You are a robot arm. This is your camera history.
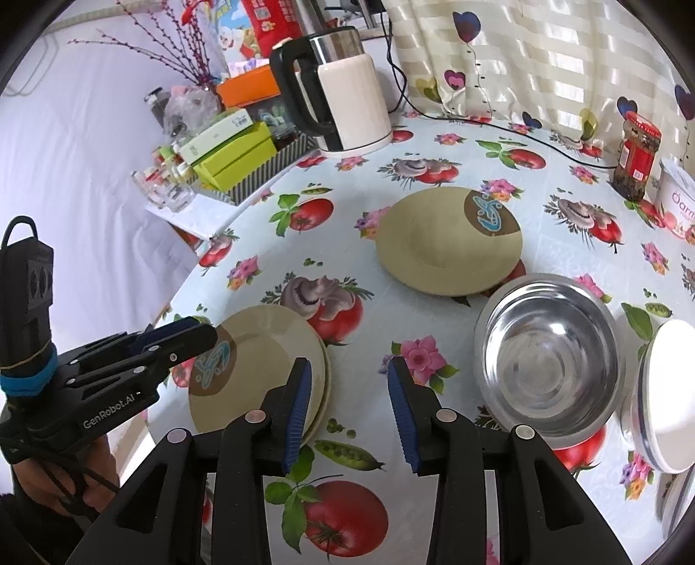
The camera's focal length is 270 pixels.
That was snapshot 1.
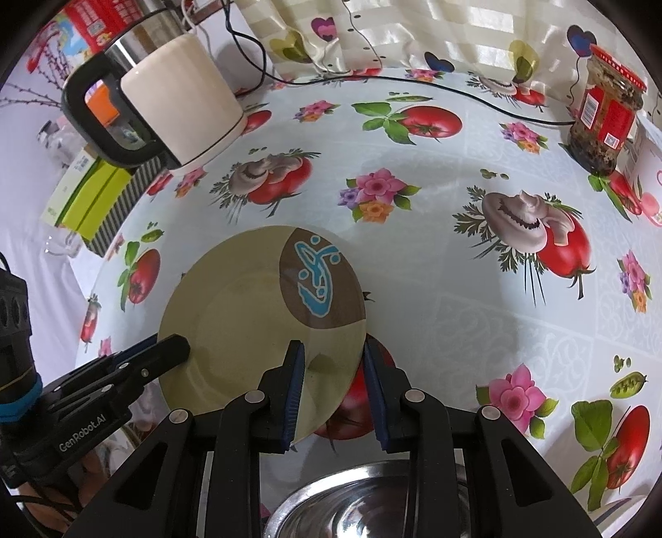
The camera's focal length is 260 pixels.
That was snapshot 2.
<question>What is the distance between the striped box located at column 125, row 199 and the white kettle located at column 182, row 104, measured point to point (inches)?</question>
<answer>About 8.2 inches apart.</answer>
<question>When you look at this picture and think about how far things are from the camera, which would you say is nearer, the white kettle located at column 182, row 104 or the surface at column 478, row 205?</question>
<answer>Should be the surface at column 478, row 205.</answer>
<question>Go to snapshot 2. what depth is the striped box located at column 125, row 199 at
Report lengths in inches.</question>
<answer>Estimated at 12.1 inches.</answer>
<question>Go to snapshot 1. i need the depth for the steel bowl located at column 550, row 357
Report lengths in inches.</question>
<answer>Estimated at 6.5 inches.</answer>
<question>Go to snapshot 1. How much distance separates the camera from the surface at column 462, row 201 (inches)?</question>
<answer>Roughly 10.5 inches.</answer>
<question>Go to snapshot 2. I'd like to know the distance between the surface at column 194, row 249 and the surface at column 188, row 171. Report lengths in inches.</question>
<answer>The distance is about 6.0 inches.</answer>
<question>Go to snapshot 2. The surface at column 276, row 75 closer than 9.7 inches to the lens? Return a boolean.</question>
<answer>False</answer>
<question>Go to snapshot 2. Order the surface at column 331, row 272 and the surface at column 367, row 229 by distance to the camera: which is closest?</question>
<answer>Going with the surface at column 331, row 272.</answer>
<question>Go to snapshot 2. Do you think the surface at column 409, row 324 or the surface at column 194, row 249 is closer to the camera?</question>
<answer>The nearer one is the surface at column 409, row 324.</answer>
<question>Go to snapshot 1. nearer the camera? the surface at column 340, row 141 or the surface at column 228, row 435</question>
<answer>It's the surface at column 228, row 435.</answer>
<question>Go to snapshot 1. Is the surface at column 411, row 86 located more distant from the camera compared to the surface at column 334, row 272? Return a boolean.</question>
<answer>True</answer>
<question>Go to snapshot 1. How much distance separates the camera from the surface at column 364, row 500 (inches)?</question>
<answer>6.0 inches.</answer>
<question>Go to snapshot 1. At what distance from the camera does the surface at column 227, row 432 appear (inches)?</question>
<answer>Maybe 2.6 inches.</answer>
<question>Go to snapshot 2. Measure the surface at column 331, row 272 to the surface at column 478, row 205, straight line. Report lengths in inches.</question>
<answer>I'd say 4.7 inches.</answer>
